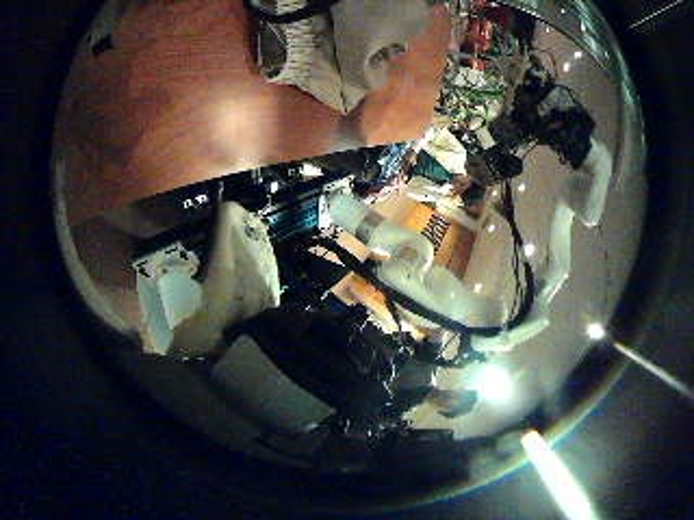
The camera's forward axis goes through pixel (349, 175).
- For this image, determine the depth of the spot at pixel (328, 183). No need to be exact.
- Around 446 mm.
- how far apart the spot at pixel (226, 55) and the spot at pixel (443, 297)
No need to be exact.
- Straight line: 542 mm.
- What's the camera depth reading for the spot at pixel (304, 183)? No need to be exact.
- Roughly 420 mm from the viewpoint.
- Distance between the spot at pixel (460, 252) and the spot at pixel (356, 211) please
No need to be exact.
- That's roughly 5726 mm.
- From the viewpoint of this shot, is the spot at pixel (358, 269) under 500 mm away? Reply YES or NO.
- YES
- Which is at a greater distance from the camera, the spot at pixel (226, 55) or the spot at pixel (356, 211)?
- The spot at pixel (356, 211) is more distant.
